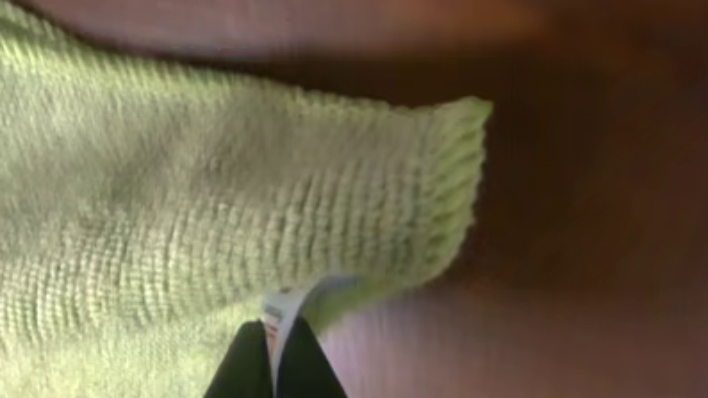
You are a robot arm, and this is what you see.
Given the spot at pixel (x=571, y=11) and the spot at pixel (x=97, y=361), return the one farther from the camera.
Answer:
the spot at pixel (x=97, y=361)
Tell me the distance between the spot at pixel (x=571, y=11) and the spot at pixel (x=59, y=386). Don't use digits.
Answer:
twelve centimetres
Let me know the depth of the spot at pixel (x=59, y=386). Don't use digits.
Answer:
twelve centimetres
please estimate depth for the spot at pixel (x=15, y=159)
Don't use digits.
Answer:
eleven centimetres
